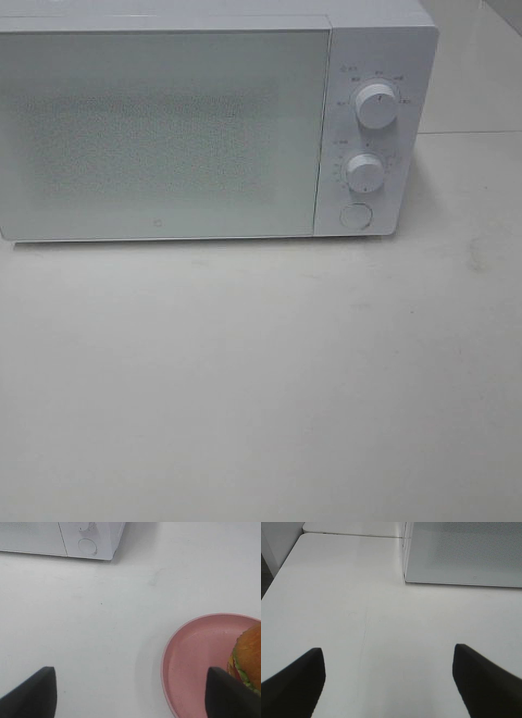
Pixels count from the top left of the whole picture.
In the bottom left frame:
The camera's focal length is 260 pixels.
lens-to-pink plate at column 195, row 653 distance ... 0.40 m
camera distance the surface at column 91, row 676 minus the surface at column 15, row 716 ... 0.31 m
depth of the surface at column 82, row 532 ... 0.48 m
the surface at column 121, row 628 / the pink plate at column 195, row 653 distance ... 0.12 m
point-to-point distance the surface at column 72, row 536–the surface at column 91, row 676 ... 0.26 m
